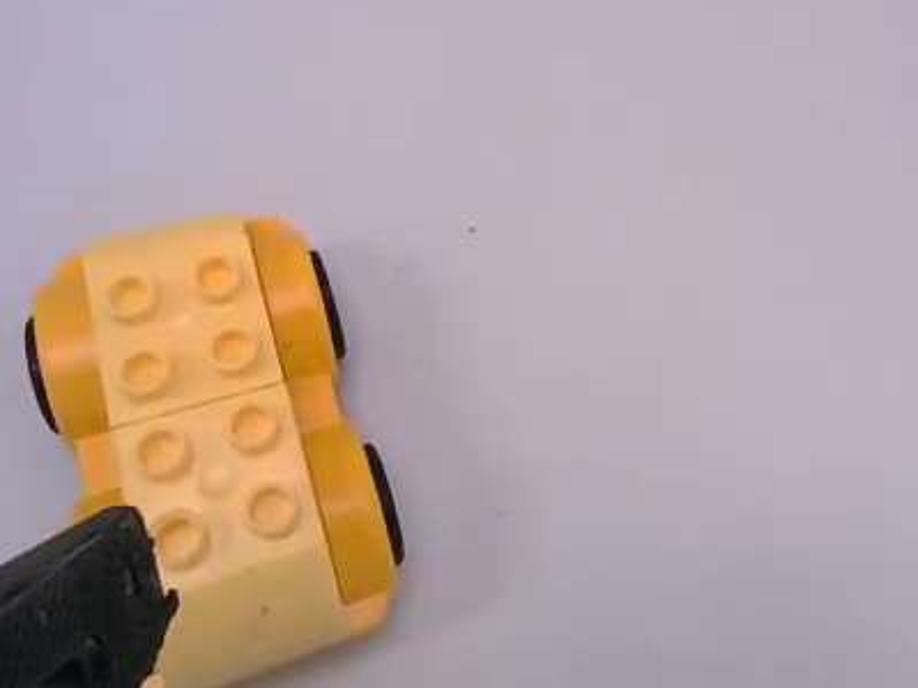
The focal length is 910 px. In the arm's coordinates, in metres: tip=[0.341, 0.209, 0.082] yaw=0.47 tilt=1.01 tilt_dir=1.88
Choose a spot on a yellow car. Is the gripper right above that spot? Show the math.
Yellow car: at (187, 339)
Going straight down, the gripper lands at: (466, 657)
Offset right in the image ~ -0.063 m
Offset up in the image ~ 0.051 m
Image right, in the arm's axes = (cos(yaw), sin(yaw)) = (cos(0.47), sin(0.47)) = (0.892, 0.453)
Image up, in the arm's axes = (-sin(yaw), cos(yaw)) = (-0.453, 0.892)
Move = offset right * image right + offset up * image up = -0.063 * (0.892, 0.453) + 0.051 * (-0.453, 0.892) = (-0.079, 0.017) m
Goal = tip + move = (0.341, 0.209) + (-0.079, 0.017) = (0.262, 0.226) m
Distance to move = sqrt((-0.079)**2 + 0.017**2) = 0.081 m
Lined up (within 0.02 m)? 0.081 >= 0.02, so no
